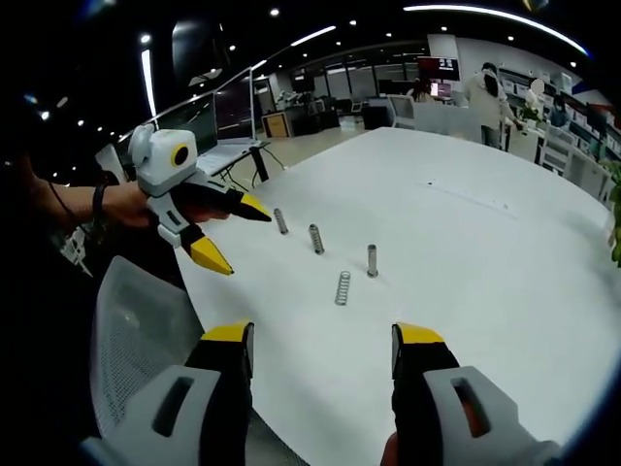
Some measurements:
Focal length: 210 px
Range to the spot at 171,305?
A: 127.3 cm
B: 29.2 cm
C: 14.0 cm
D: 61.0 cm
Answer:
B
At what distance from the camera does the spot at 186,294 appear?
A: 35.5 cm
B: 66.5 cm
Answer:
A
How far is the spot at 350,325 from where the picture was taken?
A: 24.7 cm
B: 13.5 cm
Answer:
A
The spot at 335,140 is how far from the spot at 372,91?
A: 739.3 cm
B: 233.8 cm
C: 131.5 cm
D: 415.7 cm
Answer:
B
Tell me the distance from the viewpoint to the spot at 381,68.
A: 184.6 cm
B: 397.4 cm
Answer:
B
